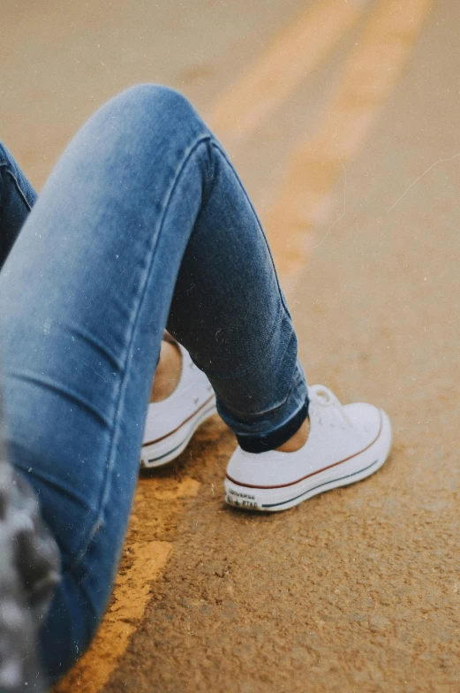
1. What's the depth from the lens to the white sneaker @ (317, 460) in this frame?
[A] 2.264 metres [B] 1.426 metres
B
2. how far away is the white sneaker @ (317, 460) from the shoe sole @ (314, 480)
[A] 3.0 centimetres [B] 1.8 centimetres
A
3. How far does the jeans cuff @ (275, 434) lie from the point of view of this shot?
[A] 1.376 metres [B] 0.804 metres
A
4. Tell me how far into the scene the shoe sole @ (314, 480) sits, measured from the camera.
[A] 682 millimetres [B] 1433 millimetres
B
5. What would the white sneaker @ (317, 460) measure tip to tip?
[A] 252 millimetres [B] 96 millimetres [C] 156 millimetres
A
